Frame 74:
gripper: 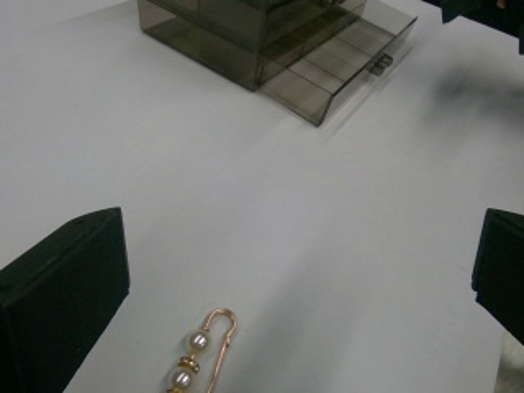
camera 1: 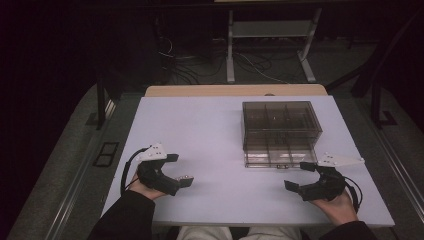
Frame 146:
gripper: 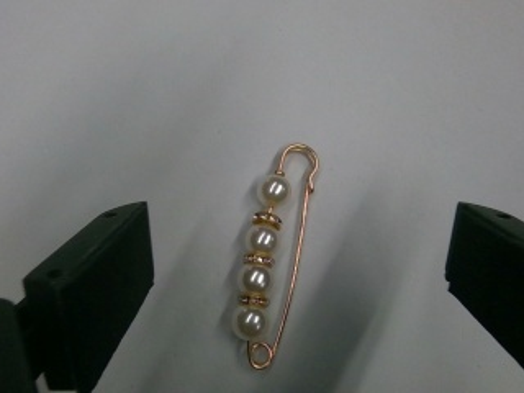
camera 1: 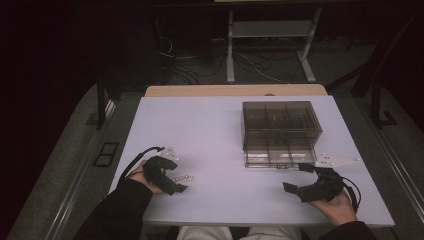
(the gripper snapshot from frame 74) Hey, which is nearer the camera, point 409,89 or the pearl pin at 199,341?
the pearl pin at 199,341
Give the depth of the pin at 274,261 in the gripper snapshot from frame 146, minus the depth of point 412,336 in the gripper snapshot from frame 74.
-7.2 cm
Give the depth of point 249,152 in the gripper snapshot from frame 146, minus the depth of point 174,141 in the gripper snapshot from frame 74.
-12.1 cm
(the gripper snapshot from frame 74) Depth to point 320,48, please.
37.3 cm
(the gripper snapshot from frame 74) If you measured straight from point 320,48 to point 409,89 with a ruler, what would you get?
10.2 cm
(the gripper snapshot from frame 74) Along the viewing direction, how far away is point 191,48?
31.4 cm
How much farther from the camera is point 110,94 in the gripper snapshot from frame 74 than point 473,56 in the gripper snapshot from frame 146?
12.1 cm
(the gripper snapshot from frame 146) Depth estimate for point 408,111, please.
14.3 cm
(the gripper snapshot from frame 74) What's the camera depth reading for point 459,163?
29.1 cm
